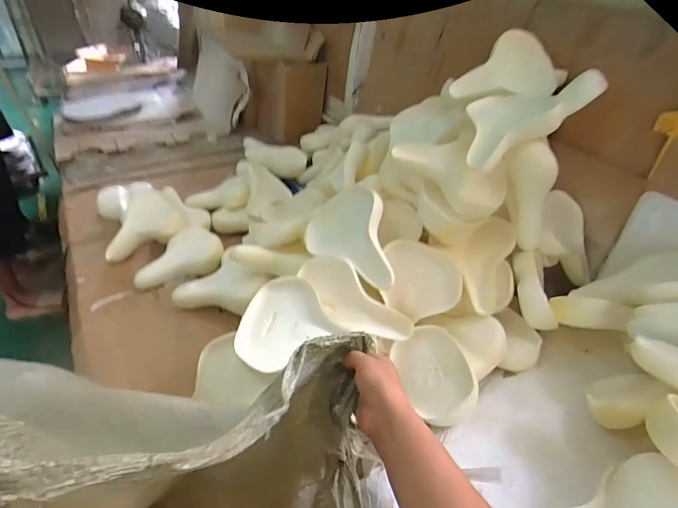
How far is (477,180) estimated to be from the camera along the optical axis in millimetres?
814

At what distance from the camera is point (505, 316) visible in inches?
35.60

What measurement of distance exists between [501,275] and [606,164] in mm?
360

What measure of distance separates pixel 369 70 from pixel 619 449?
1.482 m

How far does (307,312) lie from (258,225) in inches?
14.05

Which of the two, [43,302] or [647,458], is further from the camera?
[43,302]

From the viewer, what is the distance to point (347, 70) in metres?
1.697

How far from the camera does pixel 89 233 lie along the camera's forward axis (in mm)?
1273

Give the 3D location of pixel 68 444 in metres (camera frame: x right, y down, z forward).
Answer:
(-0.332, 0.234, 0.487)

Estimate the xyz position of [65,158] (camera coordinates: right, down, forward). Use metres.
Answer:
(-1.102, -0.383, 1.597)

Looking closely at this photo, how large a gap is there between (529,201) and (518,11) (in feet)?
1.947

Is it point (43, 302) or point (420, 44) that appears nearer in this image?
point (420, 44)

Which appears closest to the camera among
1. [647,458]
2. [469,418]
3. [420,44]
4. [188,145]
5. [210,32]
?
[647,458]

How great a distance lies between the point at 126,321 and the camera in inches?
39.14

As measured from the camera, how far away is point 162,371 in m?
0.906

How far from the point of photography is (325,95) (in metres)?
1.847

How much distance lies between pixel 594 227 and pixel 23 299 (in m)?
2.247

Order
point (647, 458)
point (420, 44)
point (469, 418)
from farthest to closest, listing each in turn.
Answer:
1. point (420, 44)
2. point (469, 418)
3. point (647, 458)

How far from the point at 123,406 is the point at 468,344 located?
0.634m

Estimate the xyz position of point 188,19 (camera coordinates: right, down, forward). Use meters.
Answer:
(-0.878, -1.365, 2.311)

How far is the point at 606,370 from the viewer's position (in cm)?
86.2

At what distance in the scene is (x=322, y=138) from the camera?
5.194ft

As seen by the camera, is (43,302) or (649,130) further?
(43,302)
